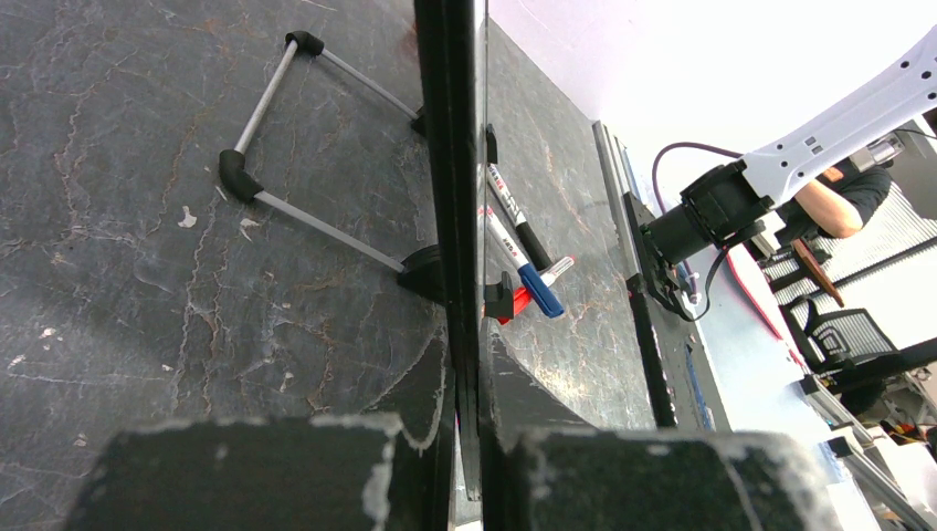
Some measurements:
Please estimate how far the marker at 545,299 lies ahead of the gripper tips along its pointing axis. [inches] Round it.
Answer:
4
Is the marker at 545,299 leftward or rightward of the gripper?
Answer:
right
